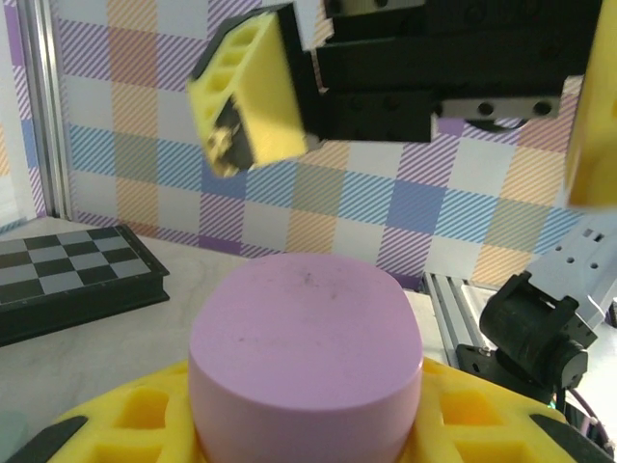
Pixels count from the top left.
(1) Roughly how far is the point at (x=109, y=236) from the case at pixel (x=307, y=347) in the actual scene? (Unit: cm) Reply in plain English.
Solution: 59.6 cm or so.
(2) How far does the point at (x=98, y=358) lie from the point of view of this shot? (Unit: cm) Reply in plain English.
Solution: I'd say 40.4 cm.
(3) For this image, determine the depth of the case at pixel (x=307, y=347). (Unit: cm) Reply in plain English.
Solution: 5.6 cm or so.
